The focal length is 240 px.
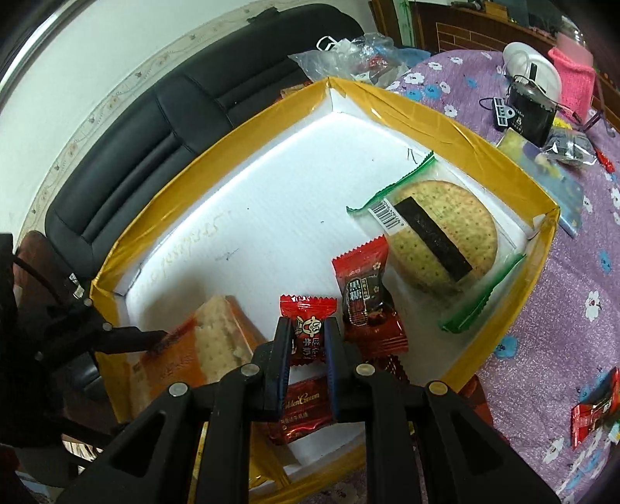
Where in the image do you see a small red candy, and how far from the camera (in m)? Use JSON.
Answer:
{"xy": [308, 326], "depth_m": 0.122}

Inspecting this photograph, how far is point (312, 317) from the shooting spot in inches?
4.88

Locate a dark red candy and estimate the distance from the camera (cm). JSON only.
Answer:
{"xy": [364, 295], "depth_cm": 12.0}

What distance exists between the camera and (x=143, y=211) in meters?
0.169

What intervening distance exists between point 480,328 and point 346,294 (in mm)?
78

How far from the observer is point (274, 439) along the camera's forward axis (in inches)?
4.30

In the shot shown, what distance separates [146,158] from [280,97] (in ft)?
1.953

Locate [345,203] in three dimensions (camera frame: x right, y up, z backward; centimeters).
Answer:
(2.7, 4.2, -16.4)

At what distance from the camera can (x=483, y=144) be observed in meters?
0.112

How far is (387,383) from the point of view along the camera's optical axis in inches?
2.79

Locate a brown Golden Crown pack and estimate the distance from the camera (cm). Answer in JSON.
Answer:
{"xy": [306, 407], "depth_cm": 11.1}

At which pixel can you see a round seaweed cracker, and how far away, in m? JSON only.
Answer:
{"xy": [441, 237], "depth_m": 0.120}

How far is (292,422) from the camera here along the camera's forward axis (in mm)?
110

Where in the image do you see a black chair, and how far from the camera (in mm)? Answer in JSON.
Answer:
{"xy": [155, 128], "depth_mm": 661}

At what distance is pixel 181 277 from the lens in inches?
7.11

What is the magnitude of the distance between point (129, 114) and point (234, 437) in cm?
108.2

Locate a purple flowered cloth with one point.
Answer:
[573, 302]

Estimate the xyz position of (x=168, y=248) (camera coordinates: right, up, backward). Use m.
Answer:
(-0.131, 0.013, -0.197)

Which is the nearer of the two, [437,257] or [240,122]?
[437,257]

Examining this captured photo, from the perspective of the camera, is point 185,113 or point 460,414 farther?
point 185,113

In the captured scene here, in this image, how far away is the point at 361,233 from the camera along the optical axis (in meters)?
0.152

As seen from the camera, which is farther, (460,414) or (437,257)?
(437,257)
